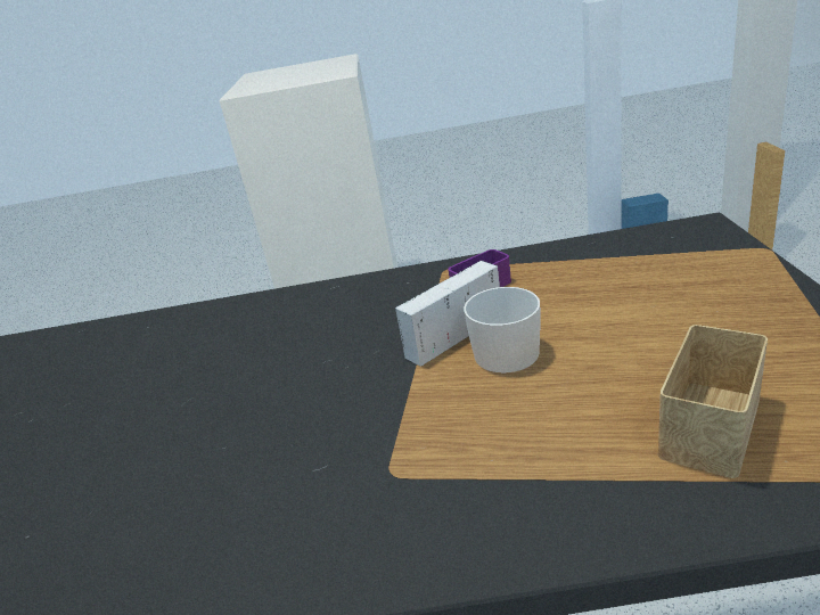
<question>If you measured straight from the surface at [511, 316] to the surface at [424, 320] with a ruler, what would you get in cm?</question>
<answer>9.7 centimeters.</answer>
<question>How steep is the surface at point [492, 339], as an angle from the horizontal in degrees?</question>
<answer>87°.</answer>
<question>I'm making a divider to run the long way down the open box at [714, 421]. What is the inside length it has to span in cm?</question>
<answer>10.2 centimeters.</answer>
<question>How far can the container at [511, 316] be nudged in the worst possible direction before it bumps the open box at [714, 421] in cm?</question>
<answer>13.6 centimeters.</answer>
